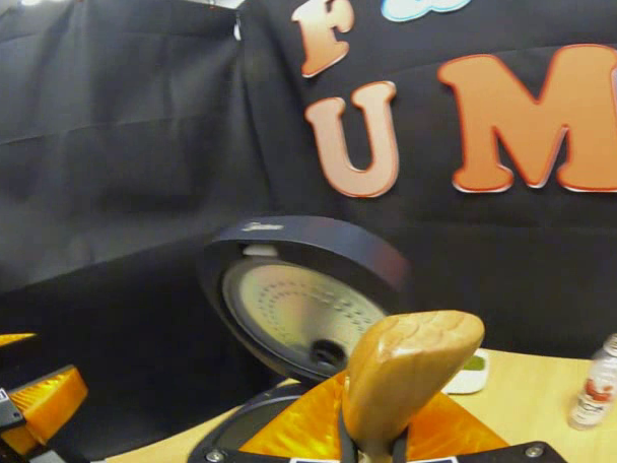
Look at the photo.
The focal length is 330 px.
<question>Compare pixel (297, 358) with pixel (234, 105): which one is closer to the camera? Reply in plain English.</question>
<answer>Pretty sure it's pixel (297, 358).</answer>
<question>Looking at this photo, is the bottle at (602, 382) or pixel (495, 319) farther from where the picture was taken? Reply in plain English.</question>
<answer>That would be pixel (495, 319).</answer>
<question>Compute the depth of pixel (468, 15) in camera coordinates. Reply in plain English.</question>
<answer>I'd estimate 45.2 centimetres.</answer>
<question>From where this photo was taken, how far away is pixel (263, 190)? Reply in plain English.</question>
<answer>Close to 97.8 centimetres.</answer>
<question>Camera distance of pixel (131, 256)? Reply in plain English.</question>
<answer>Depth: 92.6 centimetres.</answer>
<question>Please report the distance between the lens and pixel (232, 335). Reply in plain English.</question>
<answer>I'd say 119.1 centimetres.</answer>
